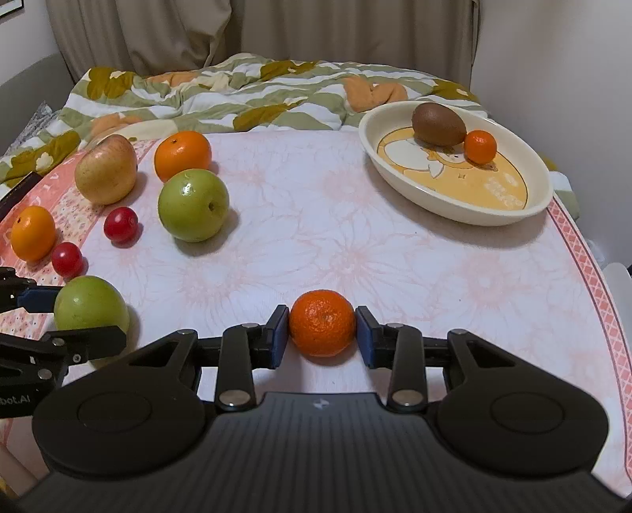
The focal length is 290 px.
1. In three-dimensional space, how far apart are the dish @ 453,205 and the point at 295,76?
98.5 cm.
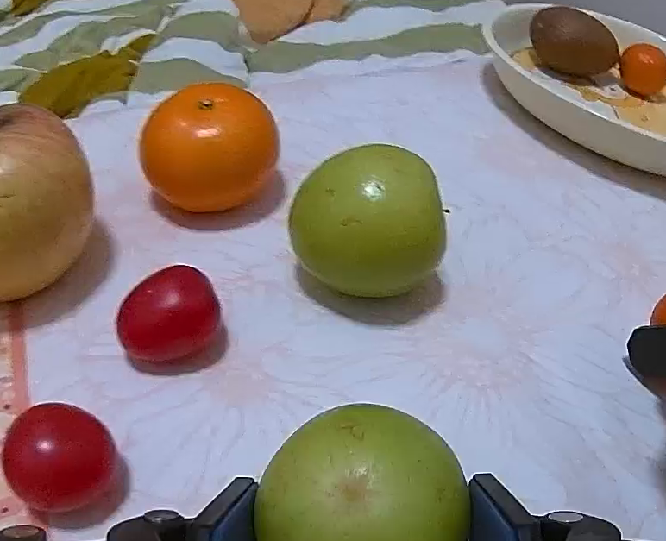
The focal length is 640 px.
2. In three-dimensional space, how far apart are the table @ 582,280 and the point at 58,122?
21.2 cm.
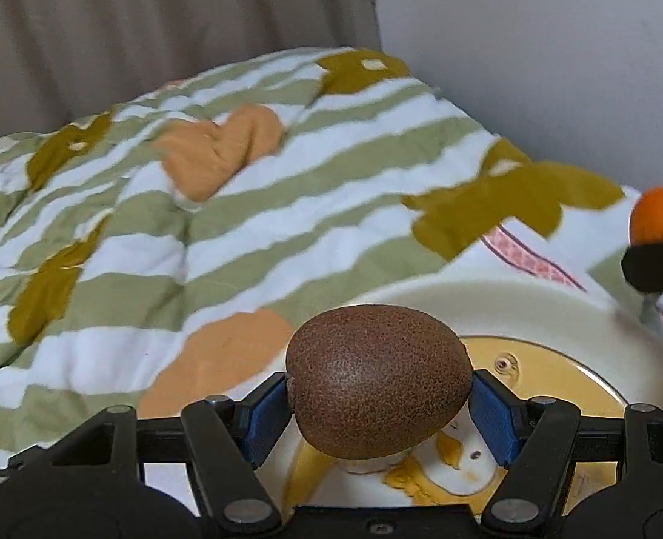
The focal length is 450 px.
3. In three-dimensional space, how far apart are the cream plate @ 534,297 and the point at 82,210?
68.9 cm.
